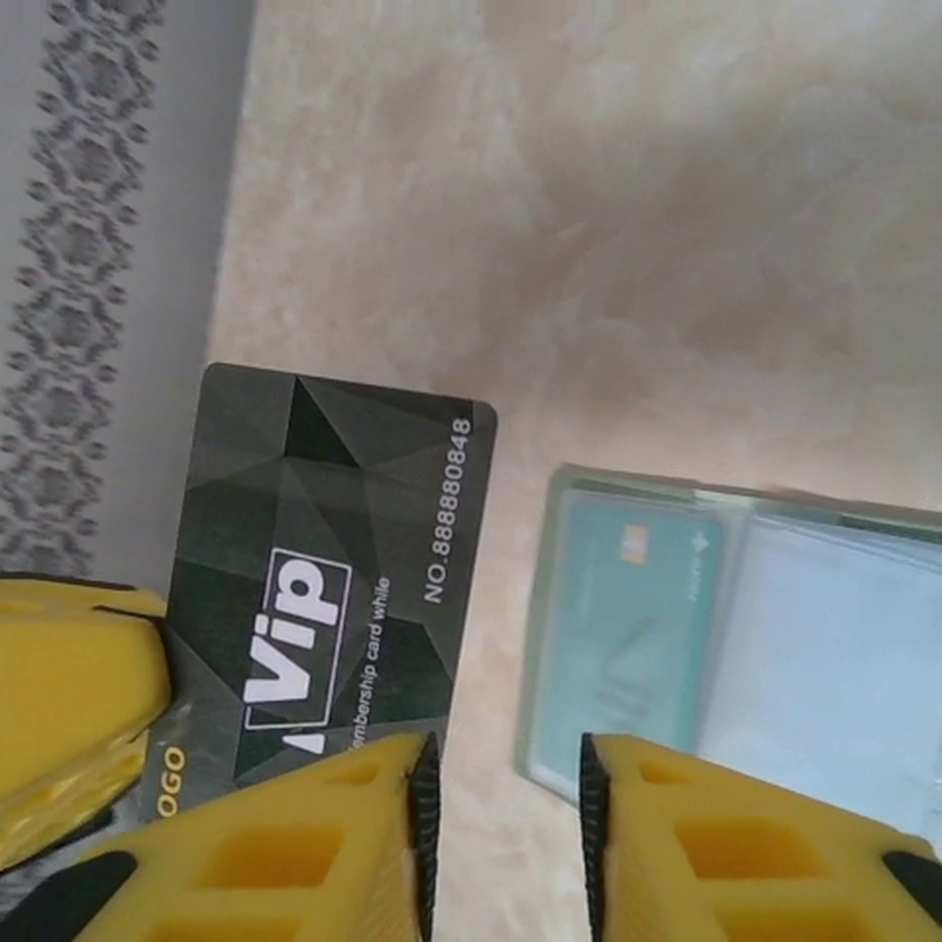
Splitting the image with a vertical line between the teal card @ (625, 630) and the black VIP card @ (328, 560), is the teal card @ (625, 630) in the right or left part?

right

If a detector's box for the teal card @ (625, 630) landed squarely on the black VIP card @ (328, 560), is the box displaced to the right or left of where it belongs?

left

Would `dist(the teal card @ (625, 630)) < dist(the black VIP card @ (328, 560))` evaluate to true, with dist measured from the camera?

no

Taking x to grow rightward, would the offset dx = x_object - x_centre for the card holder @ (872, 658) be negative or positive?

positive

Seen through the back of a slide of this image, which side holds the card holder @ (872, 658), right or left?

left

For an observer way out past the black VIP card @ (328, 560) and the teal card @ (625, 630), facing the camera, which would be the foreground object, the black VIP card @ (328, 560) or the teal card @ (625, 630)?

the teal card

